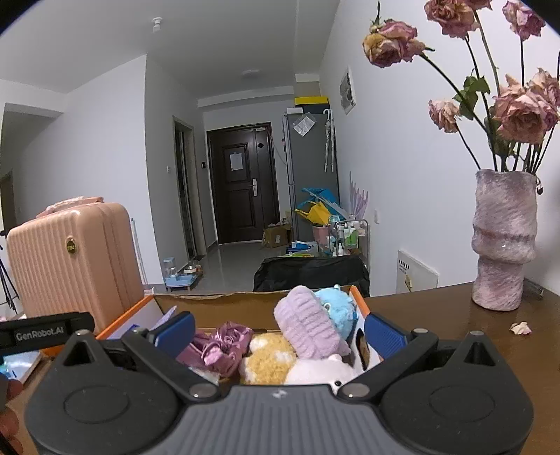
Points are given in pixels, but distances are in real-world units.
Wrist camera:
The spot at column 167, row 189 and the spot at column 196, row 239 are 105 cm apart.
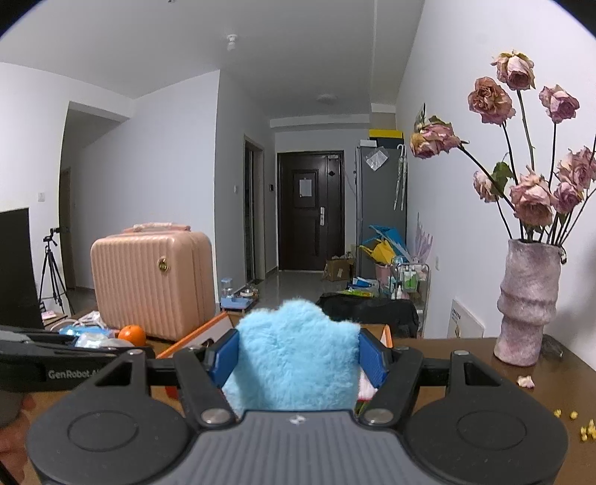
The spot at column 91, row 190 and the spot at column 273, row 95 are 292 cm apart.
